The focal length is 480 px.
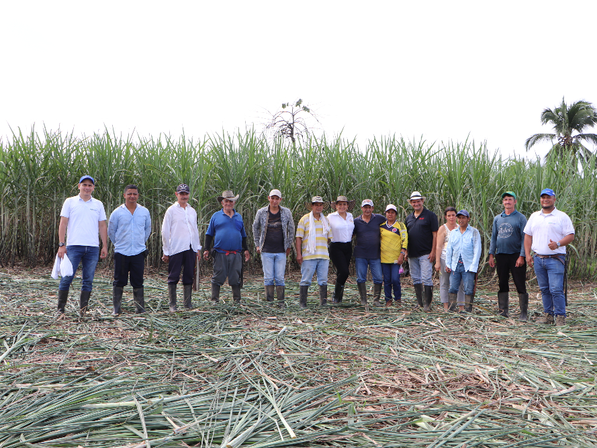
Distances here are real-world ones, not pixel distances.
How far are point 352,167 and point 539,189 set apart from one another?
297cm

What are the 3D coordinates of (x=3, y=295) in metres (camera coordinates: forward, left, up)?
(6.10, 3.74, -0.91)

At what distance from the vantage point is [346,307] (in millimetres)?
5979

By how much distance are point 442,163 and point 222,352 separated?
19.2 ft

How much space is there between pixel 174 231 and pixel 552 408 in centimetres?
419

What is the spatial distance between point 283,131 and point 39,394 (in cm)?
1270

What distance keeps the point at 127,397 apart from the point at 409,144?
6.86 meters

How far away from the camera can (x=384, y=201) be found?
8.26 m

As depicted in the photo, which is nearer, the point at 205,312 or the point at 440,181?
the point at 205,312

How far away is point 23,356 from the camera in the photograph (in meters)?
3.56

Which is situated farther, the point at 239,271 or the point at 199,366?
the point at 239,271

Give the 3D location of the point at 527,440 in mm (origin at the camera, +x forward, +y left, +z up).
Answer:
(2211, -1055, -996)

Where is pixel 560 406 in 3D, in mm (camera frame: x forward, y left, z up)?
(2681, -1464, -1021)

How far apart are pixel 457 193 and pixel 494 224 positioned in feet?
6.84

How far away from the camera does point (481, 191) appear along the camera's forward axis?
735 centimetres

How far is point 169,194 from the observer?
840 cm

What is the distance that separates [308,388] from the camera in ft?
9.58

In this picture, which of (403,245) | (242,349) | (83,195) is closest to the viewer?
(242,349)

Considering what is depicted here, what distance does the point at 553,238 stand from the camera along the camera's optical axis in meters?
4.90

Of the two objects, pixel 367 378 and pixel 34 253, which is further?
pixel 34 253

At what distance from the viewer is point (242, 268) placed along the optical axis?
598cm

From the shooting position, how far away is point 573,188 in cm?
772

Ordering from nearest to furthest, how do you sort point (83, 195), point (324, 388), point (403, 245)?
point (324, 388), point (83, 195), point (403, 245)
